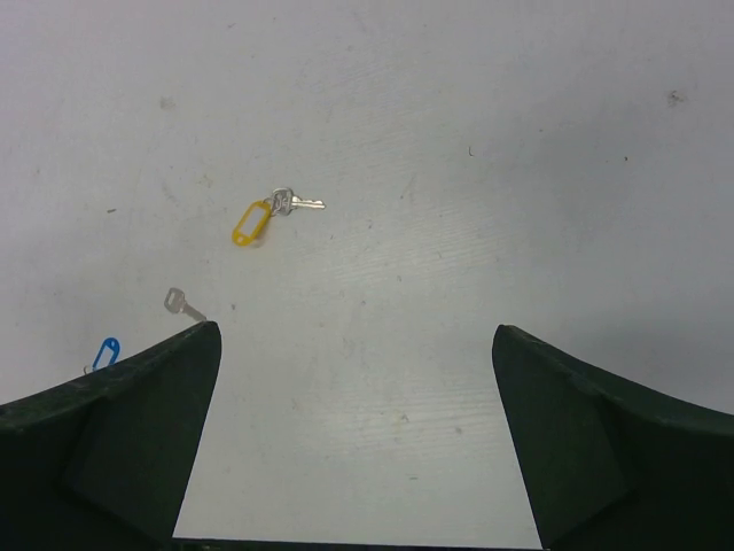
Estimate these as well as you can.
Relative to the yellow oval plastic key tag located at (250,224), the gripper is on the right.
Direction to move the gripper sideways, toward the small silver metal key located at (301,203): left.
